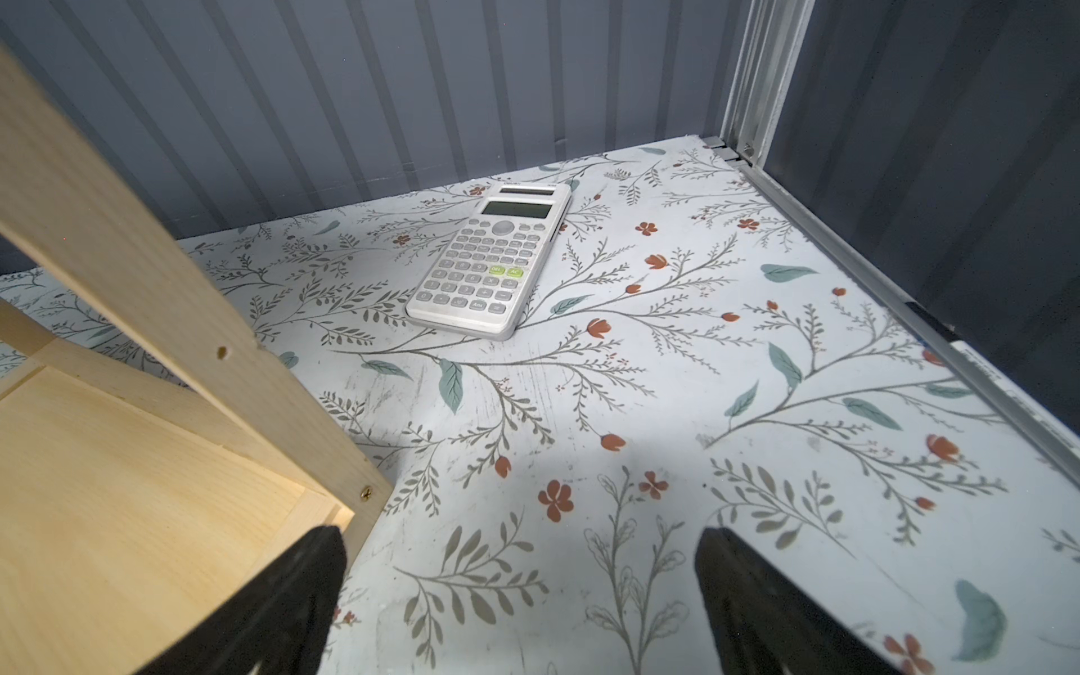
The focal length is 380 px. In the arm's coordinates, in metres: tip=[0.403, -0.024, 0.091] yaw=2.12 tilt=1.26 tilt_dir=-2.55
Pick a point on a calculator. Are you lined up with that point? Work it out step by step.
Calculator: at (470, 296)
Spot straight below the gripper: (550, 619)
Error right in the image ≈ -0.048 m
Error up in the image ≈ 0.171 m
Image right, in the arm's axes = (cos(yaw), sin(yaw)) = (cos(2.12), sin(2.12)) = (-0.522, 0.853)
Image up, in the arm's axes = (-sin(yaw), cos(yaw)) = (-0.853, -0.522)
Move = error right × image right + error up × image up = -0.048 × (-0.522, 0.853) + 0.171 × (-0.853, -0.522) = (-0.121, -0.130) m
Target = tip + move = (0.403, -0.024) + (-0.121, -0.130) = (0.282, -0.154) m
Length of the move = √((-0.121)² + (-0.130)²) = 0.178 m
Lined up (within 0.02 m)? 0.178 ≥ 0.02, so no
